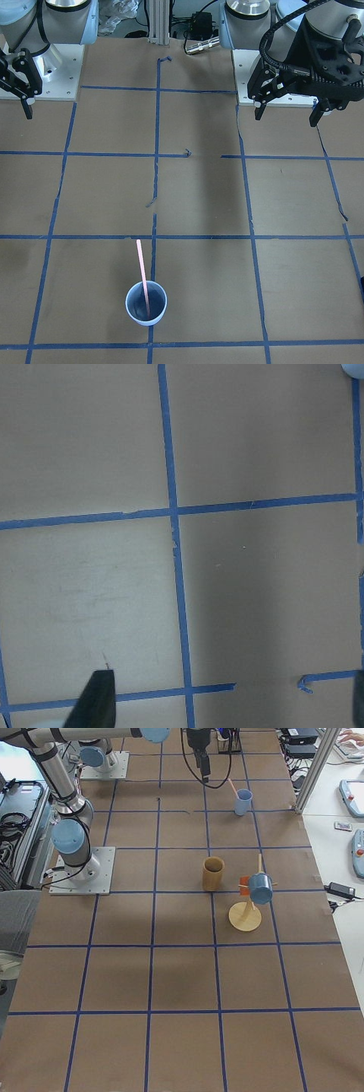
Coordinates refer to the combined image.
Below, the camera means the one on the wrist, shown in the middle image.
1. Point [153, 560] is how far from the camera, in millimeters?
506 mm.
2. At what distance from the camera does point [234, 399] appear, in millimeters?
481 mm.
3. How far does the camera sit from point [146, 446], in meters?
0.488 m.
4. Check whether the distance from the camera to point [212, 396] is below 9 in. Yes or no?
No.
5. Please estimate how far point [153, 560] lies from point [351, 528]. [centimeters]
26.2 cm.
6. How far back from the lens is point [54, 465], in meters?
0.492 m.
